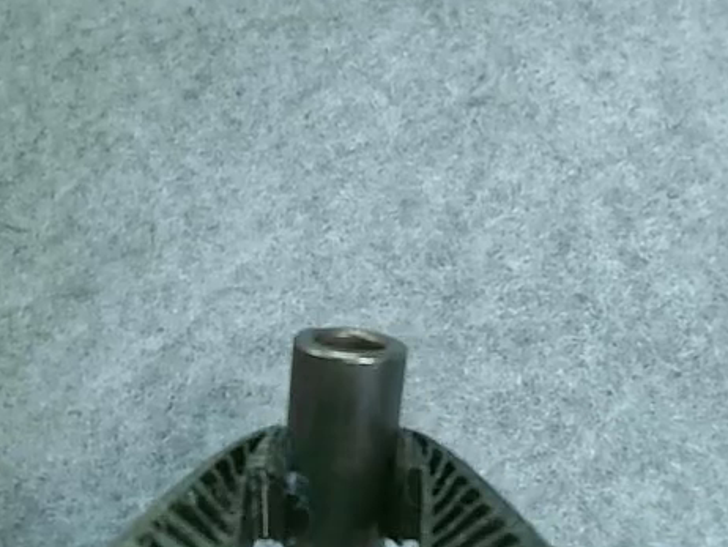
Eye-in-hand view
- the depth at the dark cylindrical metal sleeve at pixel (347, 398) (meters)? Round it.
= 0.11
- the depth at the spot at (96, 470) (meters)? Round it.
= 0.21
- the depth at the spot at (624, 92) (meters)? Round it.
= 0.23
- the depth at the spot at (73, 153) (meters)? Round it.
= 0.25
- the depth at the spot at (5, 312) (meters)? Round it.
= 0.24
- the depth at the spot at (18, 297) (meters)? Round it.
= 0.24
